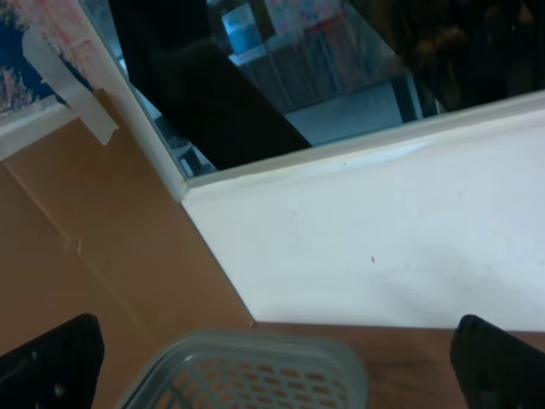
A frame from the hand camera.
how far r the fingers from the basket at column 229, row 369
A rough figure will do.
0.44 metres

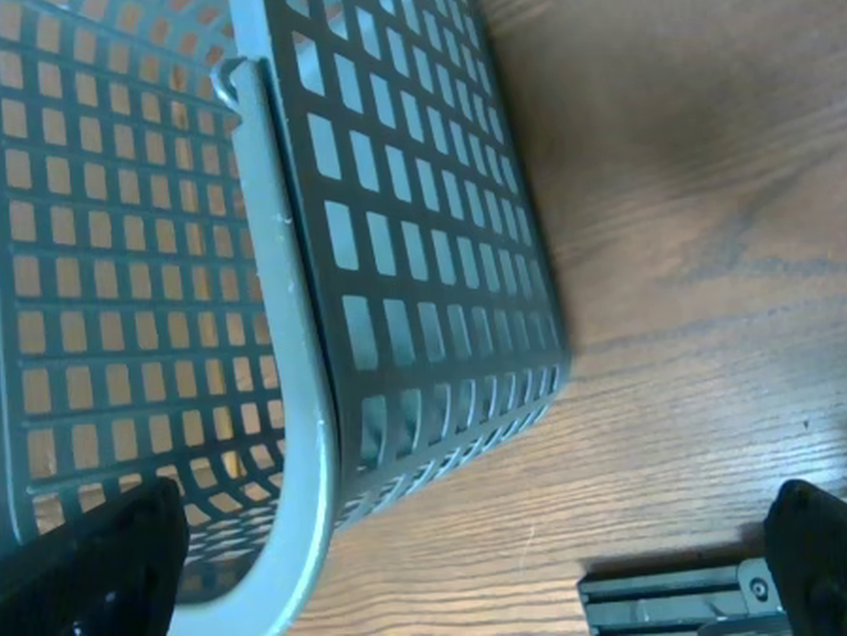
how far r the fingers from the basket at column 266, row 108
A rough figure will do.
0.14 metres

